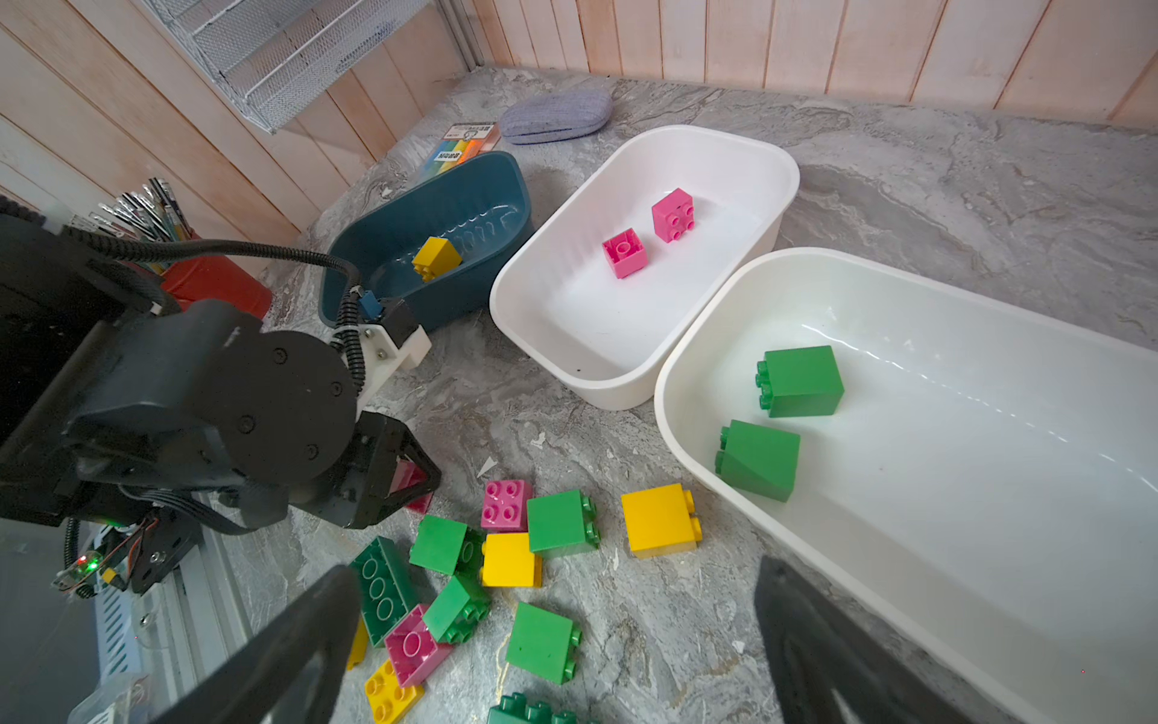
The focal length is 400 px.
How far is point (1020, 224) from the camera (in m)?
0.290
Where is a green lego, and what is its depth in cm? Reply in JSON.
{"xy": [757, 454], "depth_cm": 24.2}
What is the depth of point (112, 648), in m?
0.374
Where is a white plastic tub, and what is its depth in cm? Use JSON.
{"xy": [971, 504], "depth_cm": 22.3}
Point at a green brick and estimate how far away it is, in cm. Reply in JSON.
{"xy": [798, 375], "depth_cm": 25.6}
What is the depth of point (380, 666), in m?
0.278
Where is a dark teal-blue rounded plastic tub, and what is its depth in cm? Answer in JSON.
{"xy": [468, 207], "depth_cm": 49.7}
